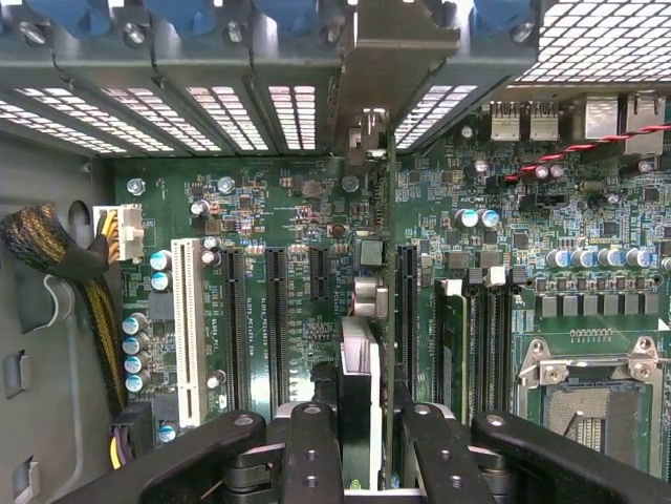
<question>Say the depth of the gpu @ (360, 404). Use inches. No need to be exact. Tell me briefly.</question>
<answer>The gpu @ (360, 404) sits 5 in from the camera.</answer>
<question>Say the depth of the pale bracket @ (368, 132). Use inches. No need to be exact. Tell me briefly.</question>
<answer>The pale bracket @ (368, 132) sits 5 in from the camera.</answer>
<question>Say the depth of the capacitors @ (159, 258). Use inches. No need to be exact. Tell me briefly.</question>
<answer>The capacitors @ (159, 258) sits 7 in from the camera.</answer>
<question>Say the depth of the perforated slot covers @ (221, 110). Use inches. No need to be exact. Tell me briefly.</question>
<answer>The perforated slot covers @ (221, 110) sits 5 in from the camera.</answer>
<question>Say the depth of the surface at (66, 142). Use inches. No need to be exact. Tell me briefly.</question>
<answer>The surface at (66, 142) sits 6 in from the camera.</answer>
<question>Say the depth of the surface at (430, 58). Use inches. No need to be exact. Tell me briefly.</question>
<answer>The surface at (430, 58) sits 3 in from the camera.</answer>
